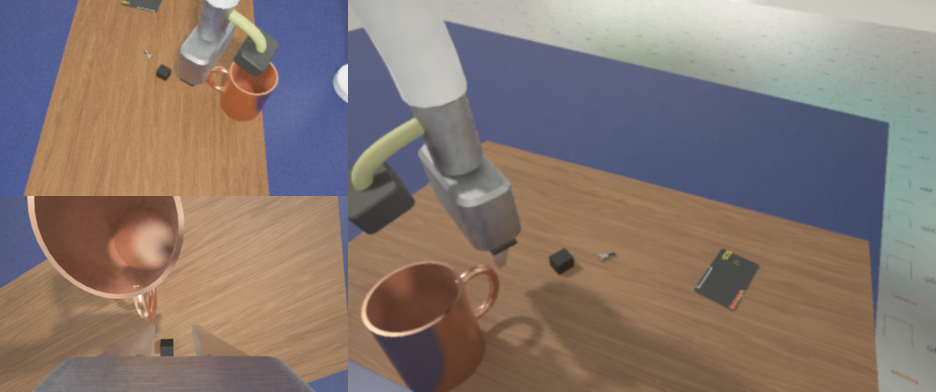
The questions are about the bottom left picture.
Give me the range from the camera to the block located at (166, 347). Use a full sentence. In camera coordinates, the block located at (166, 347) has a depth of 0.193 meters.
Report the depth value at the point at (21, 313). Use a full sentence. From the viewpoint of this photo, the point at (21, 313) is 0.189 meters away.
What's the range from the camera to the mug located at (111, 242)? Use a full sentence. In this image, the depth of the mug located at (111, 242) is roughly 0.151 meters.
